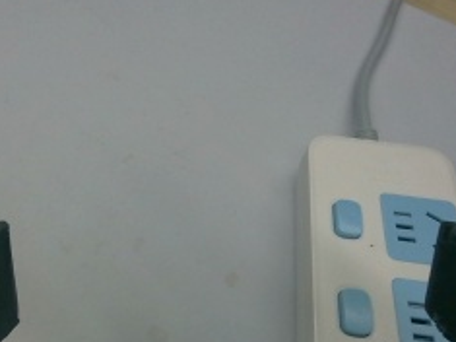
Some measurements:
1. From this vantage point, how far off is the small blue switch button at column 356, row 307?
6.3 in
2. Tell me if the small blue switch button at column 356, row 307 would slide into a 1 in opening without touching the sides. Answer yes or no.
yes
